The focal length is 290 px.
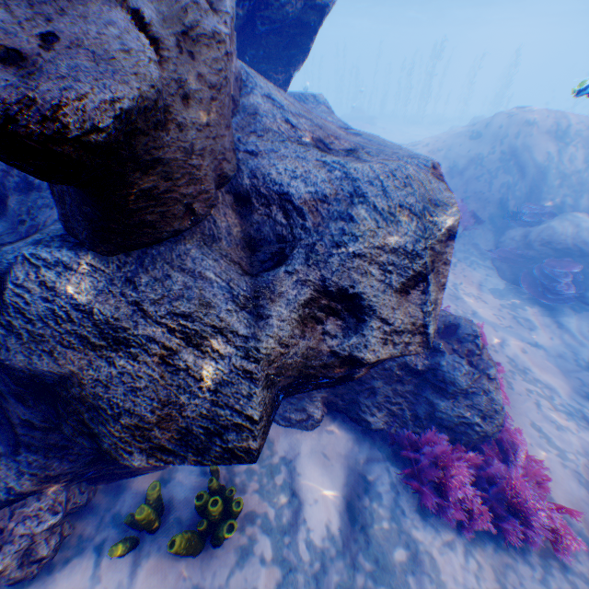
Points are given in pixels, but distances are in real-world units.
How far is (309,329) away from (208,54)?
206 cm

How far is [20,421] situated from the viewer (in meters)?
2.44

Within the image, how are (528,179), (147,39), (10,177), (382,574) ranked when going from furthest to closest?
(528,179) > (10,177) > (382,574) > (147,39)

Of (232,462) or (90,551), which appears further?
(90,551)

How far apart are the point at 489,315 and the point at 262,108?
698 centimetres

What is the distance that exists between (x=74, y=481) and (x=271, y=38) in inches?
271

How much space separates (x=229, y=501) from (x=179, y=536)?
618 millimetres

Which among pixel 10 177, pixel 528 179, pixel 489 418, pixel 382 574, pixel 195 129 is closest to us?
pixel 195 129

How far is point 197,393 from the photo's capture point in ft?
6.29

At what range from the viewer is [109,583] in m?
2.80

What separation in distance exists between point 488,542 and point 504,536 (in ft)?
0.75

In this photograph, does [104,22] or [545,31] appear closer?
[104,22]

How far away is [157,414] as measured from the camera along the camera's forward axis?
190cm

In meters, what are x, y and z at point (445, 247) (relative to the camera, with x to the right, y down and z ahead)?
(1.38, -0.43, 2.69)

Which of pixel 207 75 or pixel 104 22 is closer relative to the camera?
pixel 104 22

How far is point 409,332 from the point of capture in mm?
2502

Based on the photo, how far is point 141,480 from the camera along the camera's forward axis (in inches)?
135

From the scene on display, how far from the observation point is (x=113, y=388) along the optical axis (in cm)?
185

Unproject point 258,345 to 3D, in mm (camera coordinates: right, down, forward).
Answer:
(-246, 346, 1992)

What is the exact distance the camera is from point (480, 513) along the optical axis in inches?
127

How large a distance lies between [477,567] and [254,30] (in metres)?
8.00

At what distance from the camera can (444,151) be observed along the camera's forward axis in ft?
37.3

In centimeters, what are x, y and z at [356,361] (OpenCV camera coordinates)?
(50, 54, 238)
